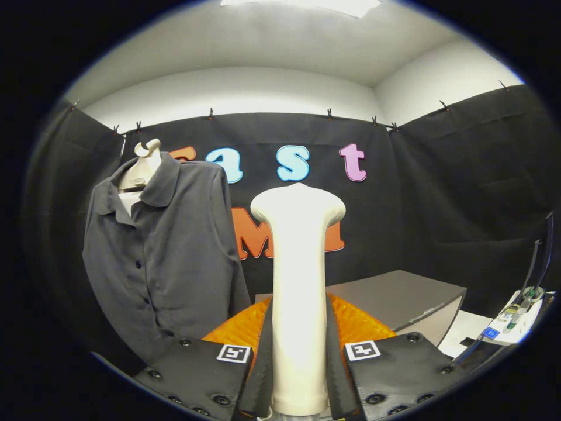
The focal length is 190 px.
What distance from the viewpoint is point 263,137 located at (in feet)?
3.688

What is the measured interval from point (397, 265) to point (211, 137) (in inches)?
61.65

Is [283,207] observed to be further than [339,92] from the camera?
No

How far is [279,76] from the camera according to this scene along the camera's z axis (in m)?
1.671

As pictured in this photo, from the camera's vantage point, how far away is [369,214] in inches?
43.94

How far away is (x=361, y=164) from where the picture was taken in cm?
116.1

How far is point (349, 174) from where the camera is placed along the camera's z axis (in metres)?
1.139

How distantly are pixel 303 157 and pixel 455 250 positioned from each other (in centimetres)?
115.1

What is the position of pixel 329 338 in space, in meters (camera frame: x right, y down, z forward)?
(0.022, 0.071, 0.070)

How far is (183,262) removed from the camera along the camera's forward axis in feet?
1.098

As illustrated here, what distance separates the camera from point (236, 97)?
60.60 inches

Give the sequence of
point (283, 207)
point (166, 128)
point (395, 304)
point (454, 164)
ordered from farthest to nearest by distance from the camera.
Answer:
point (166, 128) > point (454, 164) > point (395, 304) > point (283, 207)

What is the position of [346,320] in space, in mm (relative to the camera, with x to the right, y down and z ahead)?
(36, 71, 86)

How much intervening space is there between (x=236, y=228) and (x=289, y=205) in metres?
0.941

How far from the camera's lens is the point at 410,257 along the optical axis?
3.523 ft

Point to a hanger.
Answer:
[141,166]

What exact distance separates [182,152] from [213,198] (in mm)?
896
